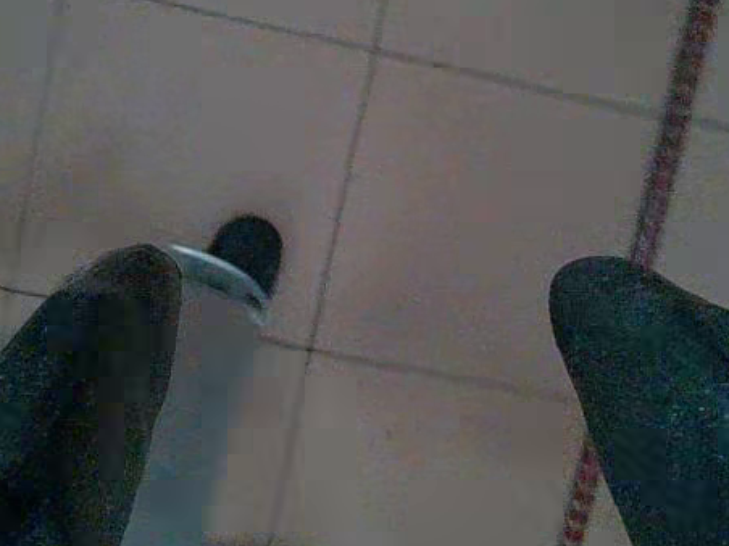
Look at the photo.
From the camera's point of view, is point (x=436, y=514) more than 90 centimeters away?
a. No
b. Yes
a.
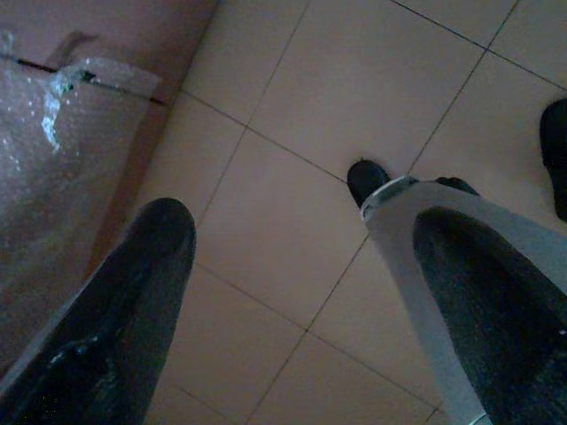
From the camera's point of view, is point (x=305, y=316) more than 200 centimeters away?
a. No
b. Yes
a.
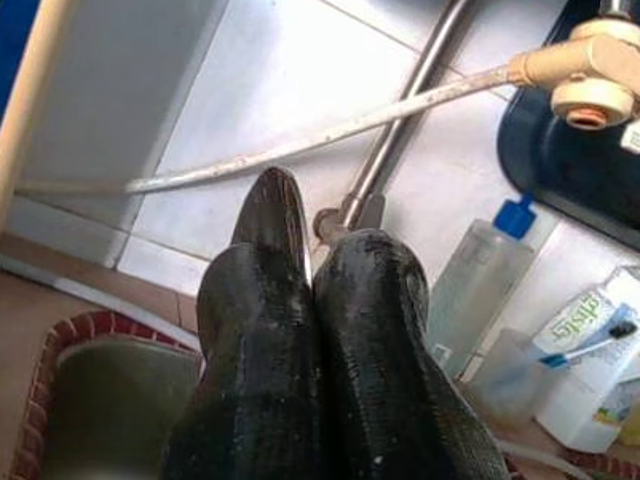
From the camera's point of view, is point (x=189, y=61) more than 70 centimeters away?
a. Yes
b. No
b.
